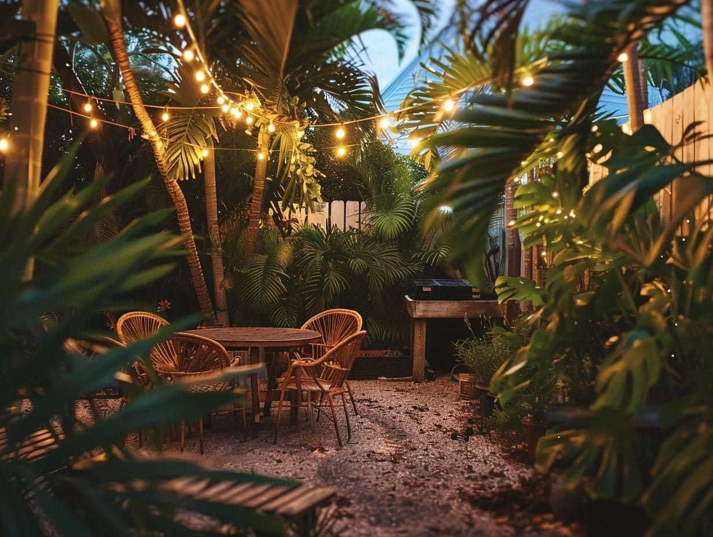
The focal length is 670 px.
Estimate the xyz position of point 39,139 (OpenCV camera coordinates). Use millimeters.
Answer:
(-1215, -493, 2564)

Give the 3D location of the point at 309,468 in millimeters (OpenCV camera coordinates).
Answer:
(-259, 1099, 3684)

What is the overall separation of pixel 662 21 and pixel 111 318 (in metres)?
5.75

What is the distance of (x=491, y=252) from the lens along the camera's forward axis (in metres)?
7.87

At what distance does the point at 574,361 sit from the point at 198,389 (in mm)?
2312

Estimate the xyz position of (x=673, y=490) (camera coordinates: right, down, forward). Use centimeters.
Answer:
(88, 62, 187)

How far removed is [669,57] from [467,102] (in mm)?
1260

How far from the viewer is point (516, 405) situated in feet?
12.4

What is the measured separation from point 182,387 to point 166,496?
0.25m

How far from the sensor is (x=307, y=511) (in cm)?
213

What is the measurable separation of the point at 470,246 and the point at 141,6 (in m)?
1.49

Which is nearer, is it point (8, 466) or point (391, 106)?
point (8, 466)

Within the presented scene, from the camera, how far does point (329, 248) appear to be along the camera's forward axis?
7.13 metres

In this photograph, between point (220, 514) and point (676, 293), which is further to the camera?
point (676, 293)

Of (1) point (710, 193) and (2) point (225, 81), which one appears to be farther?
(2) point (225, 81)

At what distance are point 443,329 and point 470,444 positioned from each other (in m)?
2.95

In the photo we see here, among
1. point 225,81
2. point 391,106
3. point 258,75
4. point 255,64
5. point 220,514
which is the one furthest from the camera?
point 391,106

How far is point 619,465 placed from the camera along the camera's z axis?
2580 millimetres

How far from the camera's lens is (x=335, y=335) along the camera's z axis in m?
5.32

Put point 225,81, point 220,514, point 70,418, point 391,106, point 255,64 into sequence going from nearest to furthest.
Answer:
1. point 220,514
2. point 70,418
3. point 255,64
4. point 225,81
5. point 391,106

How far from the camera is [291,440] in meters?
4.33

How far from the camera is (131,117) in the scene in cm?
686

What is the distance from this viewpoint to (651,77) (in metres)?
4.80
